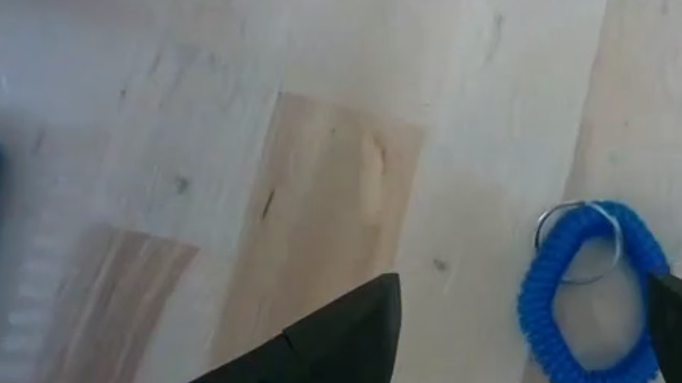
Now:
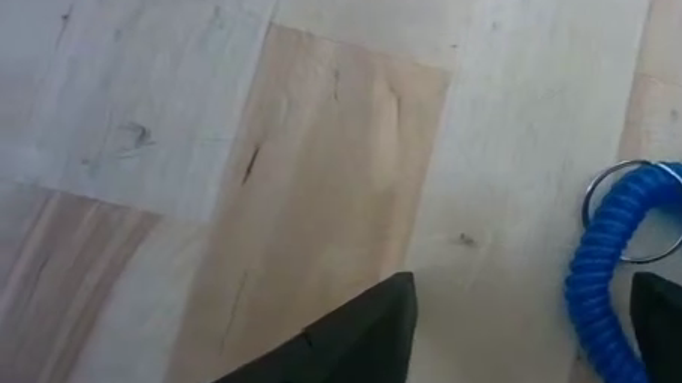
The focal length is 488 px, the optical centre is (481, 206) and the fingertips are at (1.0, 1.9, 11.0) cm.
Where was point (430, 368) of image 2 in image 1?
[410, 371]
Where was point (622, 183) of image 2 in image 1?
[564, 220]
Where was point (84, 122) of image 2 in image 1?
[139, 174]
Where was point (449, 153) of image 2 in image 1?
[425, 195]
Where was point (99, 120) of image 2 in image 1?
[149, 172]
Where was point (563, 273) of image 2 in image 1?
[517, 291]
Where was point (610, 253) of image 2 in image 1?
[553, 276]
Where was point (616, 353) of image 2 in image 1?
[559, 356]
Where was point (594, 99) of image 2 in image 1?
[544, 148]
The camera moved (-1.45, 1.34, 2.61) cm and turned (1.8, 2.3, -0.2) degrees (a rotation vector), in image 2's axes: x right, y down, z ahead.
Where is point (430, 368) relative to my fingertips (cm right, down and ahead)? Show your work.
In image 1: (410, 371)
Lens distortion: small
Without the rotation = (410, 371) rotated by (-1.8, -2.3, 0.2) degrees = (388, 389)
Shift in x = 388 - 430 = -42 px
Pixels from centre = 388 - 481 = -93 px
Depth = (focal length * move right - pixels from centre * move ahead) / shift = (488 * (-1.45) - (-93) * 2.61) / (-42) = (-707.6 - (-242.73)) / (-42) = -464.87 / (-42) = 11.1 cm
Right of the camera = (x - centre x) * depth / focal length = (430 - 481) * 11.1 / 488 = -1.2 cm
Down from the camera = (y - centre y) * depth / focal length = (368 - 206) * 11.1 / 488 = 3.7 cm
From the fingertips = (right, down, depth) - fingertips = (-1.2, 3.7, 11.1) - (1.0, 1.9, 11.0) = (-2.2, 1.8, 0.1) cm
Between the fingers? maybe
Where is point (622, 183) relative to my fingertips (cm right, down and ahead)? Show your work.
In image 1: (564, 220)
Lens distortion: small
Without the rotation = (564, 220) rotated by (-1.8, -2.3, 0.2) degrees = (544, 235)
Shift in x = 544 - 622 = -78 px
Pixels from centre = 544 - 481 = 63 px
Depth = (focal length * move right - pixels from centre * move ahead) / shift = (488 * (-1.45) - 63 * 2.61) / (-78) = (-707.6 - 164.43) / (-78) = -872.03 / (-78) = 11.2 cm
Right of the camera = (x - centre x) * depth / focal length = (622 - 481) * 11.2 / 488 = 3.2 cm
Down from the camera = (y - centre y) * depth / focal length = (183 - 206) * 11.2 / 488 = -0.5 cm
From the fingertips = (right, down, depth) - fingertips = (3.2, -0.5, 11.2) - (1.0, 1.9, 11.0) = (2.2, -2.4, 0.2) cm
Between the fingers? no
